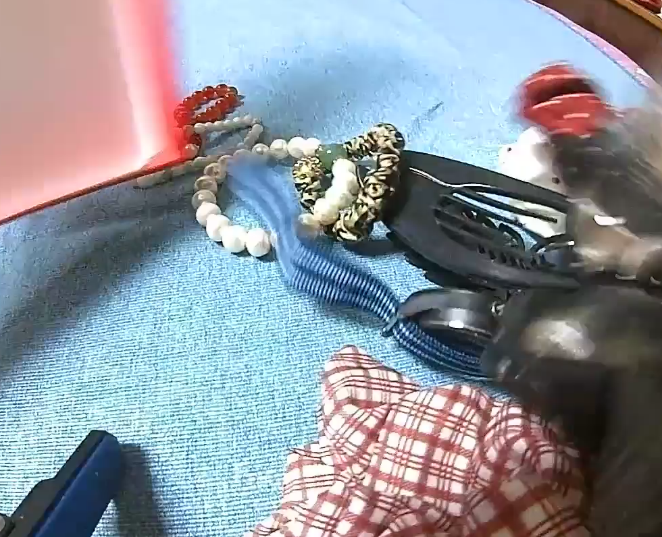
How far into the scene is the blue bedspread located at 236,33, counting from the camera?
29 cm
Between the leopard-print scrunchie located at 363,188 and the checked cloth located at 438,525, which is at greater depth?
the leopard-print scrunchie
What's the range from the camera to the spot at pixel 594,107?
11 cm
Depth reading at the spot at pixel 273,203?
16 cm
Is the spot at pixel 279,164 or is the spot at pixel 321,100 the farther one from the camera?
the spot at pixel 321,100
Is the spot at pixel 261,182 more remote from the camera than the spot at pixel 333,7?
no
